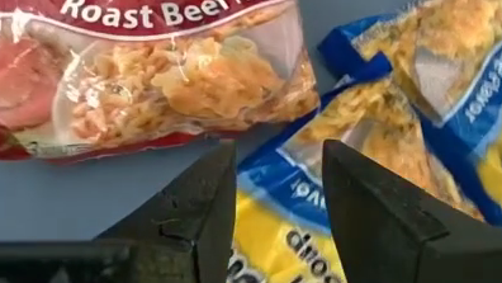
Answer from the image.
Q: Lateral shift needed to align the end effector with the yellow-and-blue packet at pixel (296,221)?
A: 0.008 m right.
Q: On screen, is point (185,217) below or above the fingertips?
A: Below.
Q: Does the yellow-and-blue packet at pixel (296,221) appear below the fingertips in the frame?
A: Yes.
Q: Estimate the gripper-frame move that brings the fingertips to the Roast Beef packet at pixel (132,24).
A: 0.049 m left / 0.026 m up / 0.044 m forward.
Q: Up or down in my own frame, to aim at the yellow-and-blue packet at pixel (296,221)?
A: Down.
